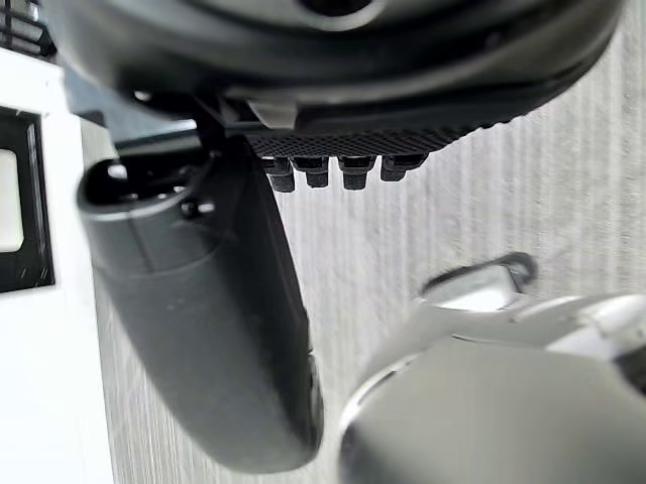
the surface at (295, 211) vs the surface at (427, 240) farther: The surface at (295, 211).
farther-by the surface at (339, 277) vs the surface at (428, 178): 96 millimeters.
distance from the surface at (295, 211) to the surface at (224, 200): 660 millimeters.
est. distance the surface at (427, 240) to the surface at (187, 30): 580 millimeters.
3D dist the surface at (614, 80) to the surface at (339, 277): 559 millimeters.
